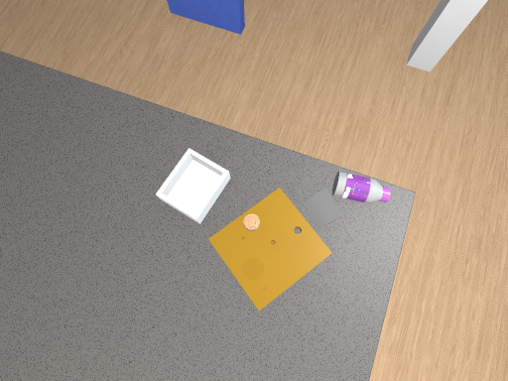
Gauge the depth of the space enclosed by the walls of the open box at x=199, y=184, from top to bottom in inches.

1.3

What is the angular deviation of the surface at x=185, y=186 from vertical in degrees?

90

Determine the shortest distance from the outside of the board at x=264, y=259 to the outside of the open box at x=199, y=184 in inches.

1.5

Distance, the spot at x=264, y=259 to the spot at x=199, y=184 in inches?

7.9

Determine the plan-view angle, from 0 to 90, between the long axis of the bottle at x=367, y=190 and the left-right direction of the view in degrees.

14

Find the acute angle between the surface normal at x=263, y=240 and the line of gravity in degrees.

0

